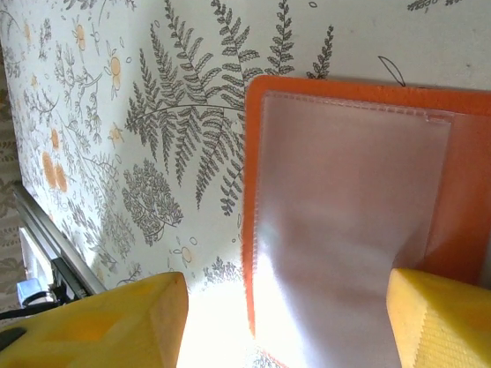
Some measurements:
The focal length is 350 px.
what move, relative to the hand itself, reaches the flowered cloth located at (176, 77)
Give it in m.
left 0.053, up 0.036 and forward 0.098
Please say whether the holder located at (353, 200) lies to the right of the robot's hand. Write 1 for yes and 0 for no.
1
